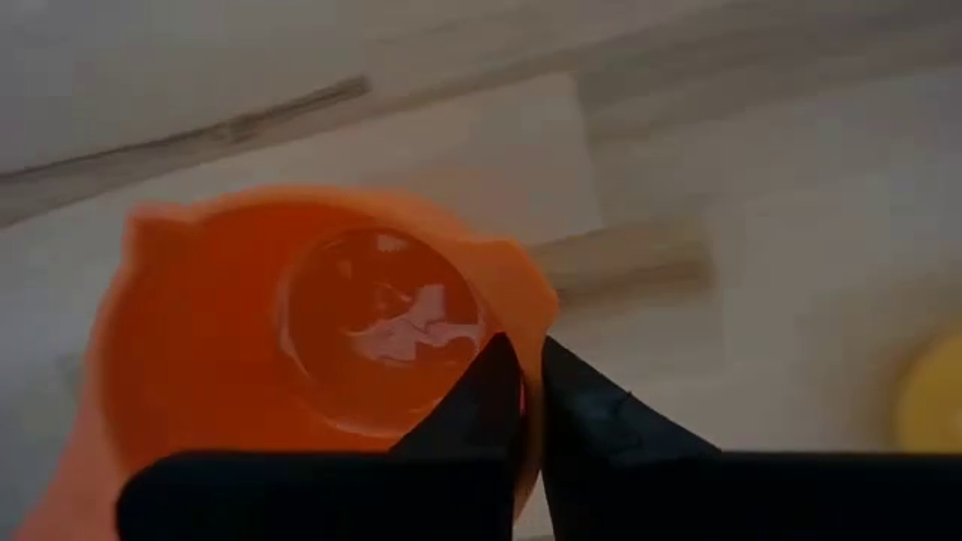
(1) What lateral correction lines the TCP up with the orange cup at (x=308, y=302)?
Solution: 5.8 centimeters left
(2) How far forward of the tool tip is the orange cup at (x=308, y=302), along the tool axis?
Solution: 2.4 centimeters
